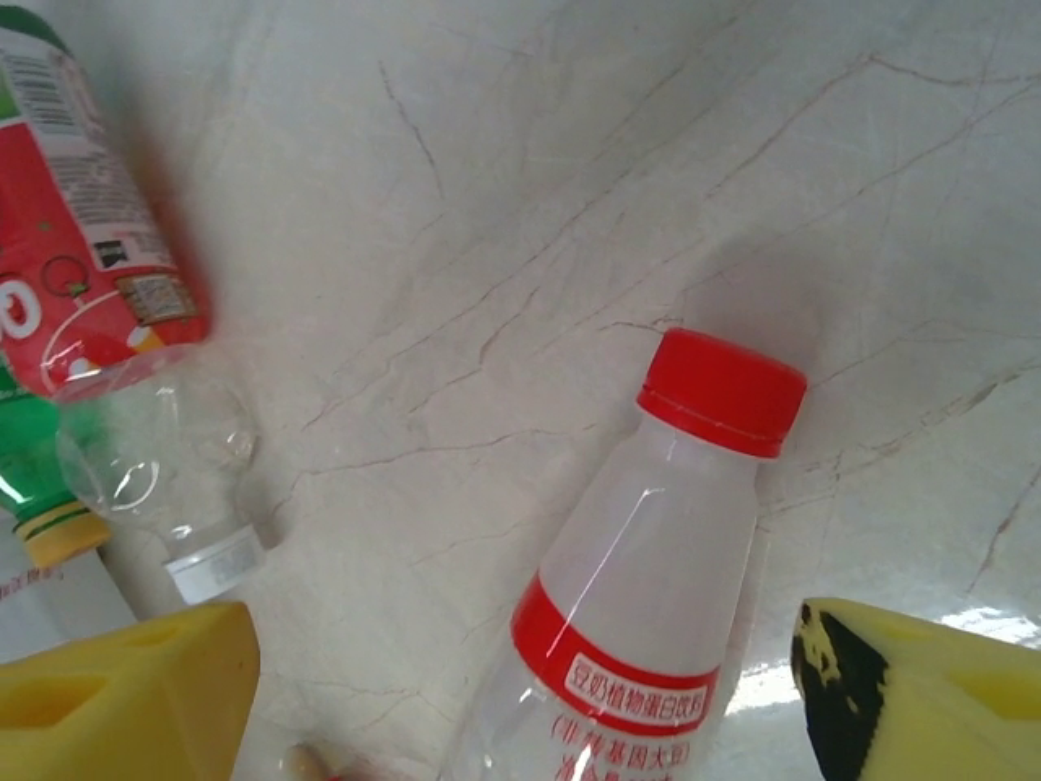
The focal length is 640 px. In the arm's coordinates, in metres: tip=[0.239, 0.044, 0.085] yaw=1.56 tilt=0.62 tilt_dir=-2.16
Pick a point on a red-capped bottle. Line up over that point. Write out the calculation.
Red-capped bottle: at (651, 619)
Spot straight below the gripper: (622, 547)
Gap right in the image ~ 0.006 m
Gap up in the image ~ -0.013 m
Image right, in the arm's axes = (cos(yaw), sin(yaw)) = (cos(1.56), sin(1.56)) = (0.011, 1.000)
Image up, in the arm's axes = (-sin(yaw), cos(yaw)) = (-1.000, 0.011)
Move = gap right * image right + gap up * image up = 0.006 * (0.011, 1.000) + (-0.013) * (-1.000, 0.011) = (0.013, 0.006) m
Goal = tip + move = (0.239, 0.044) + (0.013, 0.006) = (0.252, 0.050) m
Distance to move = sqrt(0.013**2 + 0.006**2) = 0.014 m
Lined up before the move (within 0.02 m)? 0.014 < 0.02, so yes
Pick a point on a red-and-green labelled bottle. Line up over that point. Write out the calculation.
Red-and-green labelled bottle: at (82, 244)
Spot straight below the gripper: (622, 547)
Gap right in the image ~ -0.178 m
Gap up in the image ~ 0.069 m
Image right, in the arm's axes = (cos(yaw), sin(yaw)) = (cos(1.56), sin(1.56)) = (0.011, 1.000)
Image up, in the arm's axes = (-sin(yaw), cos(yaw)) = (-1.000, 0.011)
Move = gap right * image right + gap up * image up = -0.178 * (0.011, 1.000) + 0.069 * (-1.000, 0.011) = (-0.071, -0.177) m
Goal = tip + move = (0.239, 0.044) + (-0.071, -0.177) = (0.168, -0.133) m
Distance to move = sqrt((-0.071)**2 + (-0.177)**2) = 0.191 m
Lined up before the move (within 0.02 m)? 0.191 >= 0.02, so no
